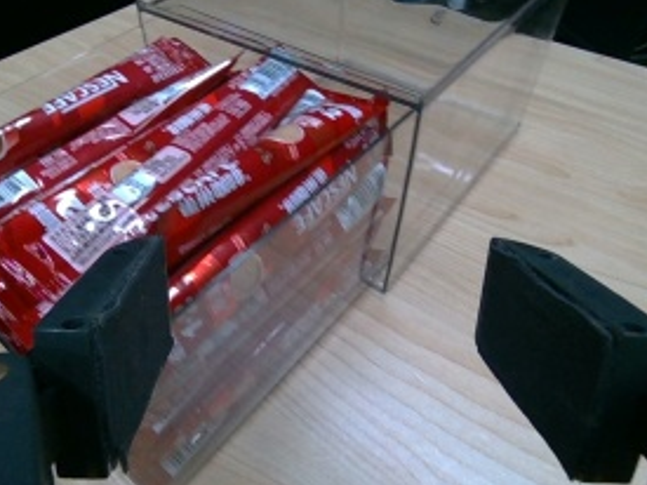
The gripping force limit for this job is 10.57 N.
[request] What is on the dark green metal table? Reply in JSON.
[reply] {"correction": "The table is light wood-coloured, not dark green metal", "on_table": "a clear plastic box holding red sachets"}
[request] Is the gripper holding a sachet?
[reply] No, there is nothing between the gripper's jaws.
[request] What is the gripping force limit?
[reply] 10.57 N
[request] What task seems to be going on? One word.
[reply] Picking
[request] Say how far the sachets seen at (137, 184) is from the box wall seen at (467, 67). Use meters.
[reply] Measured in 3D, the distance from the sachets seen at (137, 184) to the box wall seen at (467, 67) is 0.138 m.
